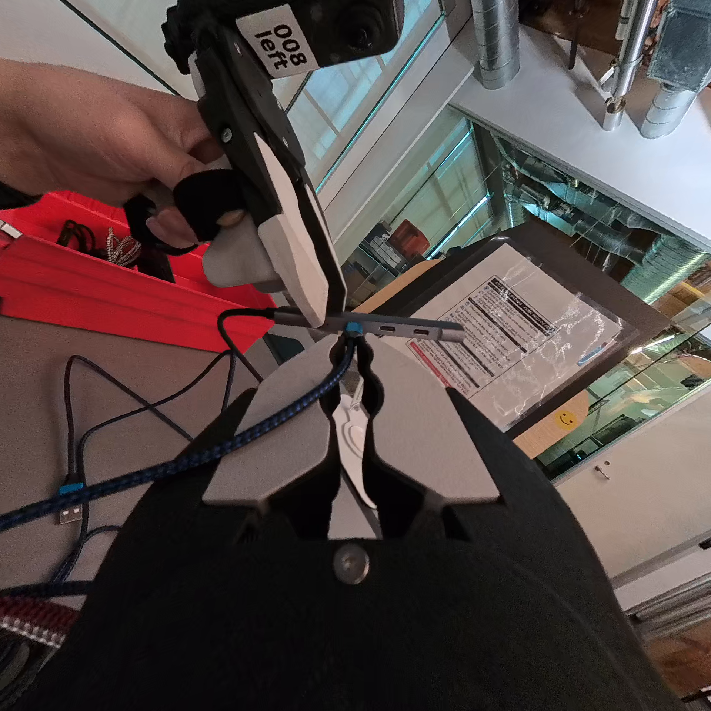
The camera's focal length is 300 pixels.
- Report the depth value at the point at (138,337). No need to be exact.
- The estimated depth of the point at (138,337) from the camera is 0.4 m.
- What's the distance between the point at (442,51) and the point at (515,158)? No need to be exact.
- The distance separating the point at (442,51) and the point at (515,158) is roughly 1.3 m.
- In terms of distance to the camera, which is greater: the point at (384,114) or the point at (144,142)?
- As for the point at (384,114) and the point at (144,142), the farther away is the point at (384,114).
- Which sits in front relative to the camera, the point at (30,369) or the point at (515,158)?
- Of the point at (30,369) and the point at (515,158), the camera is closer to the point at (30,369).
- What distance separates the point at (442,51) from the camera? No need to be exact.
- The scene depth at the point at (442,51) is 2.9 m.
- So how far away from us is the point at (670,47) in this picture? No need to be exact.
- The range from the camera to the point at (670,47) is 1.6 m.
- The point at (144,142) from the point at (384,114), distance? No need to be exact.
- The estimated distance from the point at (384,114) to the point at (144,142) is 3.8 m.
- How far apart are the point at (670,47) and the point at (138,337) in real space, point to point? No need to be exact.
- Measured point to point, the point at (670,47) and the point at (138,337) are 2.9 m apart.
